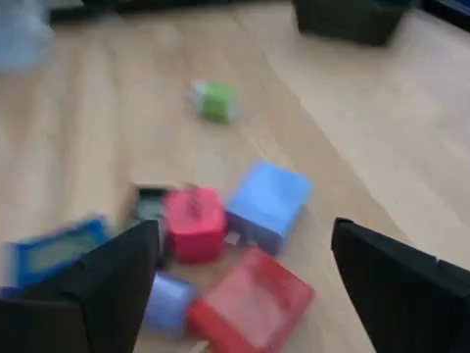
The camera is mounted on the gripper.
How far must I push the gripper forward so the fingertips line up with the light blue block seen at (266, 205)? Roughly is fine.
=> 9 centimetres
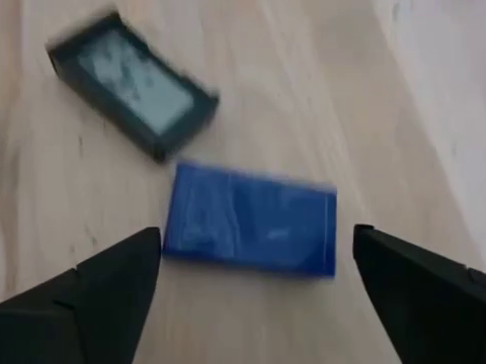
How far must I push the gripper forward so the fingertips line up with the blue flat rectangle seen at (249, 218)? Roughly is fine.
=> 1 centimetre
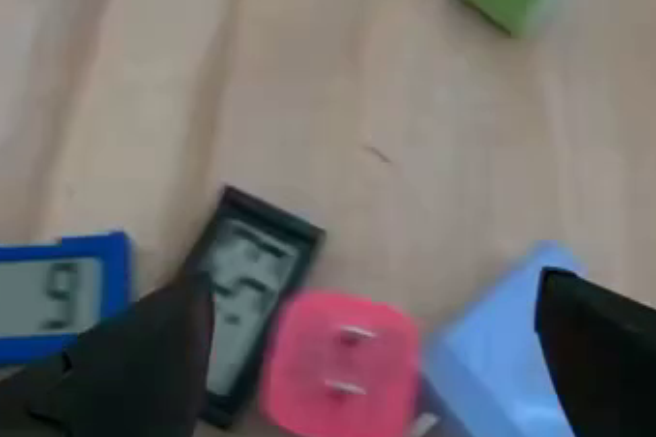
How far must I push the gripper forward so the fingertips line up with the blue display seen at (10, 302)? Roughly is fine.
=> 5 centimetres
